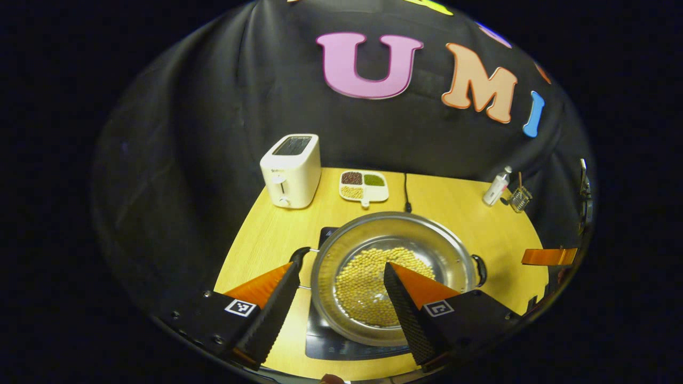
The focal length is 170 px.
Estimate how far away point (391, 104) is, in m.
0.443
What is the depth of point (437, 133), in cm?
48.4
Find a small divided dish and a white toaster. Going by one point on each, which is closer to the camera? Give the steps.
Small divided dish: pixel (364, 188), depth ~ 54.1 cm
White toaster: pixel (290, 163), depth ~ 37.3 cm
Comparison: 37.3 < 54.1
Answer: white toaster
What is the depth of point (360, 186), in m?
0.547
